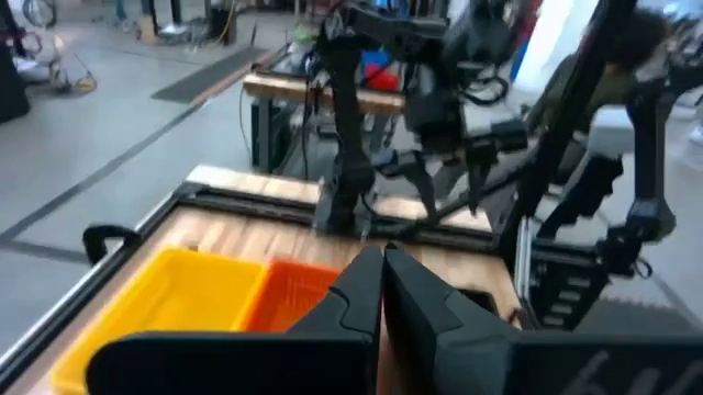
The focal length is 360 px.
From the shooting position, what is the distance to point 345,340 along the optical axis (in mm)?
34

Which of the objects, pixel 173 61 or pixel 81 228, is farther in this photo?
pixel 173 61

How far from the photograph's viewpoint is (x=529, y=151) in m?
0.677

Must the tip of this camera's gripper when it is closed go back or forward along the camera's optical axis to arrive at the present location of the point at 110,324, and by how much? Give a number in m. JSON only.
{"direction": "forward", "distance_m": 0.185}

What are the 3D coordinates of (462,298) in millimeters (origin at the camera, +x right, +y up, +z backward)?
(22, -20, -71)

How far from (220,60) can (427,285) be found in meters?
5.591

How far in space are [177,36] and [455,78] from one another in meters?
5.815

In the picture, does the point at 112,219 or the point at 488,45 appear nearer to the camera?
the point at 488,45

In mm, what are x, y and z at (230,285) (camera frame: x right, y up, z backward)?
(-134, -93, -385)

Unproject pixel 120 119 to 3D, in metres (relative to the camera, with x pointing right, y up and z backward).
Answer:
(-2.081, 0.727, -3.139)

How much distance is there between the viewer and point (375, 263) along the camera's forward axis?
0.090 m

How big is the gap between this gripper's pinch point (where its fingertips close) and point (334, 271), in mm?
277

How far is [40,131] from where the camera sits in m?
2.793

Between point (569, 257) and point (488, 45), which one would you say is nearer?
point (488, 45)

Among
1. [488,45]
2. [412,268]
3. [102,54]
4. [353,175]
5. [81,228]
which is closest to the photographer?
[412,268]

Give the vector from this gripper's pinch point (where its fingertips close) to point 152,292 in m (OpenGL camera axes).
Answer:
(-0.206, -0.070, -0.234)

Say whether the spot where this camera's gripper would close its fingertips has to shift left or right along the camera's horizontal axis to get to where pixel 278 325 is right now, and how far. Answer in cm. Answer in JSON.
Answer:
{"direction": "left", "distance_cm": 9.2}

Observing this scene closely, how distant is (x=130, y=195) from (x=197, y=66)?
9.877 ft

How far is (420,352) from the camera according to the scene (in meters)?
0.066

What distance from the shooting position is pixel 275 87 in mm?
1689

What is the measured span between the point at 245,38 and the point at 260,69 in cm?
426.1

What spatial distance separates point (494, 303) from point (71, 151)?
3.091 metres

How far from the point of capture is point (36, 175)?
2.316 metres

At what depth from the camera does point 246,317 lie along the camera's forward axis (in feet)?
1.052

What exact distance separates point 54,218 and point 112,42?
4.177 m

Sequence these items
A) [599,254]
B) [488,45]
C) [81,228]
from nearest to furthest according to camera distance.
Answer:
1. [488,45]
2. [599,254]
3. [81,228]

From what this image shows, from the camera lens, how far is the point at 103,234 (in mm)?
638
